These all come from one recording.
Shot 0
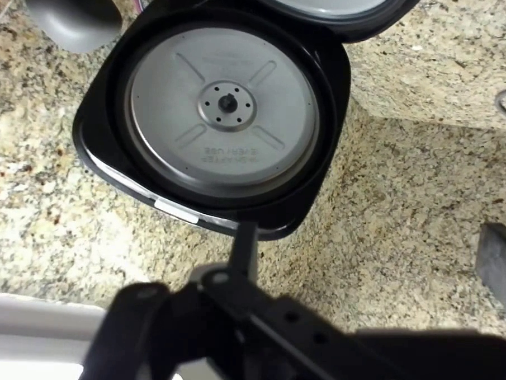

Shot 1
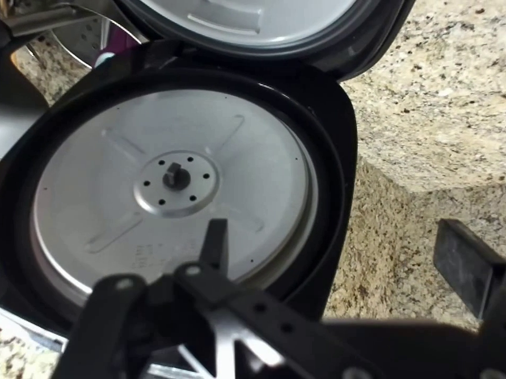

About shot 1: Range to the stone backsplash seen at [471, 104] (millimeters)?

About 549 millimetres

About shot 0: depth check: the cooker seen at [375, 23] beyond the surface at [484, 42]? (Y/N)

N

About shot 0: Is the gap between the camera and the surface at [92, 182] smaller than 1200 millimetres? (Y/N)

Y

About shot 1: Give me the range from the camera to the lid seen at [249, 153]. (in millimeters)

About 268 millimetres

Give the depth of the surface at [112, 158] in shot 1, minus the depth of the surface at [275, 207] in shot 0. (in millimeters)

-109 millimetres

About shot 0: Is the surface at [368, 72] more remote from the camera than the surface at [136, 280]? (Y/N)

Y

